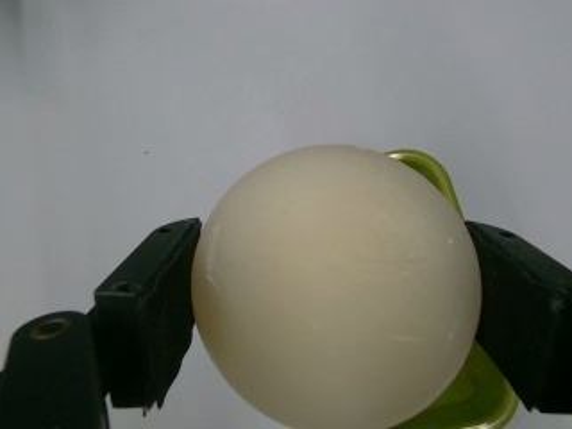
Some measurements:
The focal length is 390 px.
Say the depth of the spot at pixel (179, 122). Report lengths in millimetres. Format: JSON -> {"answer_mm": 238}
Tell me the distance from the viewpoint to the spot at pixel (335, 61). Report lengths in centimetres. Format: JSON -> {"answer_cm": 24.5}
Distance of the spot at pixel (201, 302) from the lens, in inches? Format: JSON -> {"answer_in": 3.3}
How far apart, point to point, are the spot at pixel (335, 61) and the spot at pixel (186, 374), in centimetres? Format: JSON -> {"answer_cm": 20.2}
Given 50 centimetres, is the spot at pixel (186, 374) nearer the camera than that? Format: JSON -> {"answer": true}
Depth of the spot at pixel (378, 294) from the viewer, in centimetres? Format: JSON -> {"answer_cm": 7.5}
